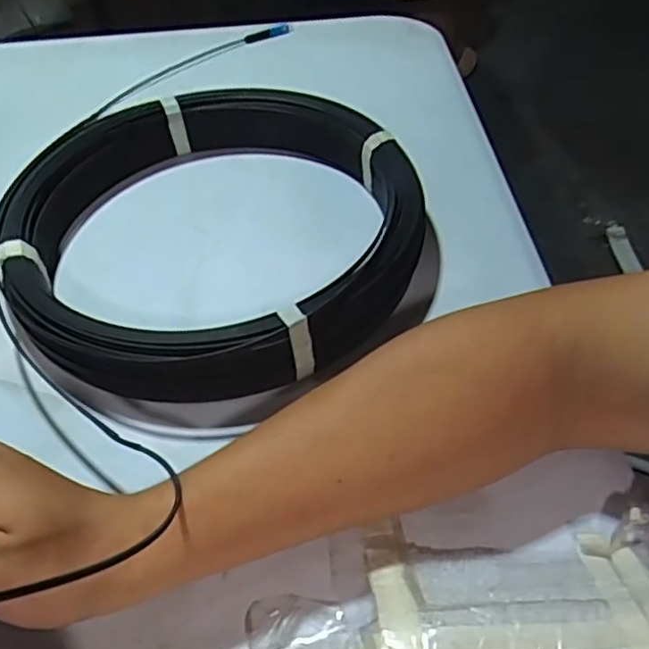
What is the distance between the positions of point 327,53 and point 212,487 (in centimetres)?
55.9

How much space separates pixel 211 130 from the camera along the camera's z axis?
55.5 cm

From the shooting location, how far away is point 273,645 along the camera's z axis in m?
0.30

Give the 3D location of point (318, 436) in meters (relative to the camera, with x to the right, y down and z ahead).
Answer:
(-0.003, 0.052, 0.302)

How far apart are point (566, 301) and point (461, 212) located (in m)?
0.21

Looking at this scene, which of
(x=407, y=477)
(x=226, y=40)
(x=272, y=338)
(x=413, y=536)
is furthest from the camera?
(x=226, y=40)

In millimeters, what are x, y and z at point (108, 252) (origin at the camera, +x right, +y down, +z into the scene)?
(-164, -55, 484)

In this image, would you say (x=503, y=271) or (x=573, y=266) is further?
(x=573, y=266)

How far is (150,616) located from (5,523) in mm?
97

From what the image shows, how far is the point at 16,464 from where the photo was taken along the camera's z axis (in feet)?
0.90

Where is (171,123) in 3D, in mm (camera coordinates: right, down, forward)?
(-130, -171, 544)

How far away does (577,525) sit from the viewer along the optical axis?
33.2cm

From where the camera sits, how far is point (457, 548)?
33.0 cm

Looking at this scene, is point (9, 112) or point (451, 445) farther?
point (9, 112)

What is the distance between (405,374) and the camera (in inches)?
12.23

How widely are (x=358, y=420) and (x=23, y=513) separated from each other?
0.15 meters

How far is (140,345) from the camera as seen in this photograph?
37.3 centimetres

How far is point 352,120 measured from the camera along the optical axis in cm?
51.1

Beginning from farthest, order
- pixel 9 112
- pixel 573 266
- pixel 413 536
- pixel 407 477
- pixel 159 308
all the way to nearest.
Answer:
pixel 573 266 → pixel 9 112 → pixel 159 308 → pixel 413 536 → pixel 407 477

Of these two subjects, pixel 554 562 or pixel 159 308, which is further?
pixel 159 308

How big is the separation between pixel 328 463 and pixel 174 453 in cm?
12.0

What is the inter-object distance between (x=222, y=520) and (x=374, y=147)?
31.0 centimetres

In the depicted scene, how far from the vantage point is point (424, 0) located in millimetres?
1792
